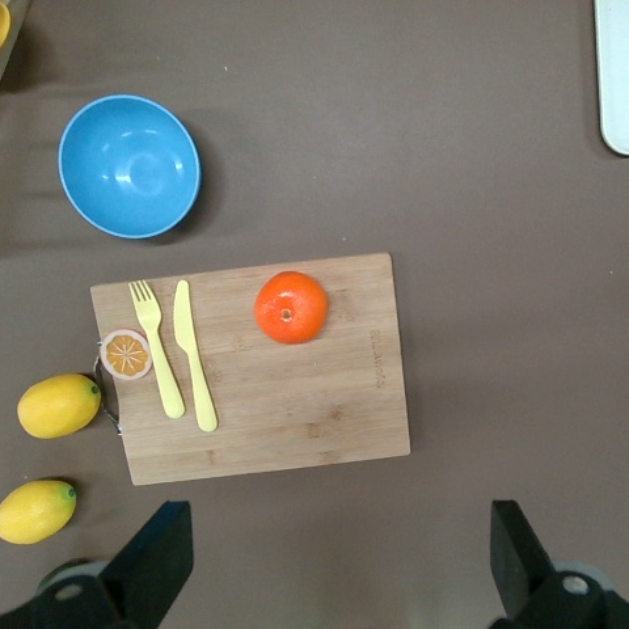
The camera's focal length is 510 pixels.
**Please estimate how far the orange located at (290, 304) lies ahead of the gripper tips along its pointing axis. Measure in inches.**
13.6 inches or so.

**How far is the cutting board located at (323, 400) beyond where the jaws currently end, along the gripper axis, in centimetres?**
41.3 centimetres.

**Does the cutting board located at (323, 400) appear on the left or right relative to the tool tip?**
Confirmed: left.

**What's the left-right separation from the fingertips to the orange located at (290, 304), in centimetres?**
Approximately 7.4 centimetres left.

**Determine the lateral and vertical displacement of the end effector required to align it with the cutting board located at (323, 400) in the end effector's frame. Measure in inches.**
The gripper should go 2.0 inches left and 2.6 inches down.

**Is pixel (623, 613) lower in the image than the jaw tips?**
Yes.

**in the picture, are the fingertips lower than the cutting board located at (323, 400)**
Yes.

